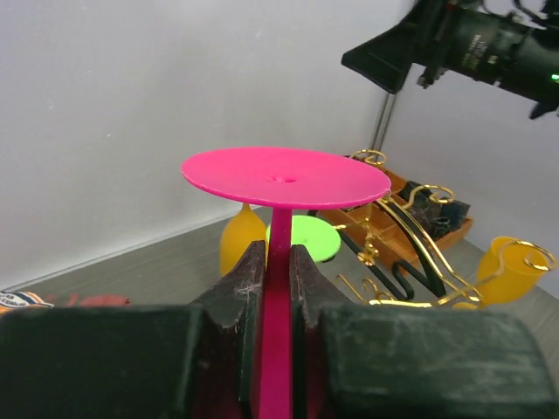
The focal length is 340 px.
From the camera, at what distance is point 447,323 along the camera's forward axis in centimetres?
3.4

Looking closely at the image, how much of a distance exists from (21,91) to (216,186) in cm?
50.7

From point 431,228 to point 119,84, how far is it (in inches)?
25.31

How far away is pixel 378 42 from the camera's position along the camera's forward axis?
351mm

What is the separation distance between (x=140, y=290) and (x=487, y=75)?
0.59 m

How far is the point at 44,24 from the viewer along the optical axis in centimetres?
43.6

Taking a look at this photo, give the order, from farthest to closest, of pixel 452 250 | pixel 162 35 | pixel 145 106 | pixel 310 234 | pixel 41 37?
pixel 452 250
pixel 145 106
pixel 162 35
pixel 41 37
pixel 310 234

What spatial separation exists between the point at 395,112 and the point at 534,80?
2.121ft

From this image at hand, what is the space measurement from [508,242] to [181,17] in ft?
2.02

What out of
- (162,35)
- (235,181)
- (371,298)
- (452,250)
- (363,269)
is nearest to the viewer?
(235,181)

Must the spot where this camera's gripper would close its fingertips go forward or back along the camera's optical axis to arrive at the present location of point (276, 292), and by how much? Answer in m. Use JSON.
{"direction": "back", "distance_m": 0.030}

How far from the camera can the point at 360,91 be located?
0.86 meters

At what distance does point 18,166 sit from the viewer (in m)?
0.50

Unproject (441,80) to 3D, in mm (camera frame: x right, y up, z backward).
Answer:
(386, 311, -810)

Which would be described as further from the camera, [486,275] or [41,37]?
[486,275]

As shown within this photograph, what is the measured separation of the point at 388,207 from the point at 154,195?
0.47 m

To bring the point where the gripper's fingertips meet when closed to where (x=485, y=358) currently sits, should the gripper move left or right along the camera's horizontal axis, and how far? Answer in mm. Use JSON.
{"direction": "right", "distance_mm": 21}

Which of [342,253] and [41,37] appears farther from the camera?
[342,253]

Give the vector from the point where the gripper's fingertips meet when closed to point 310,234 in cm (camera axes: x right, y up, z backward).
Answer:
(3.4, -0.7, -20.3)

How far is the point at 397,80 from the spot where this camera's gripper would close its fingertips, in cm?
27.8

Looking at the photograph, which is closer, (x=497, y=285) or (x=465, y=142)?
(x=497, y=285)

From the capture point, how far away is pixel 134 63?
523mm

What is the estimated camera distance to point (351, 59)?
0.38 m

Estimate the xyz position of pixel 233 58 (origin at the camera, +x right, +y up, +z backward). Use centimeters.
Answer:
(-8.3, 27.4, -61.4)

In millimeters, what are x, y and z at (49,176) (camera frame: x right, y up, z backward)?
(-364, 54, -535)

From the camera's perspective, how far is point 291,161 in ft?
0.46

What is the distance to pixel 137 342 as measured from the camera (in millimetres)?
32
